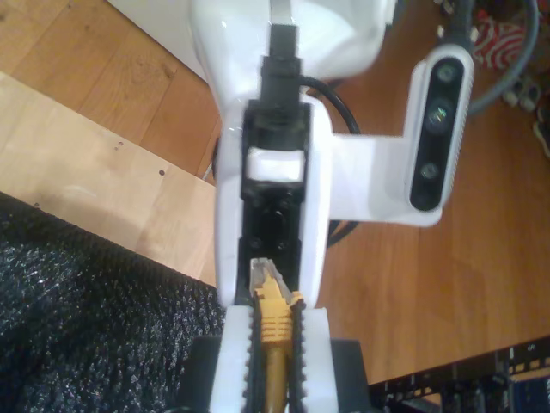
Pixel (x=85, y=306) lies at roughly 48.5 centimeters from the camera.
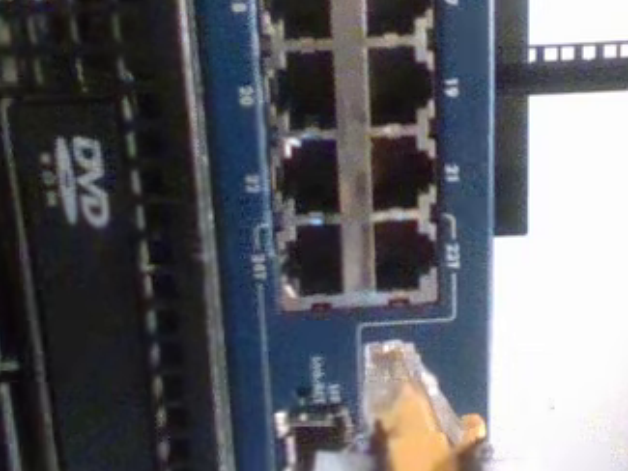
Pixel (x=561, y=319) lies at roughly 370.9 centimeters from the camera.
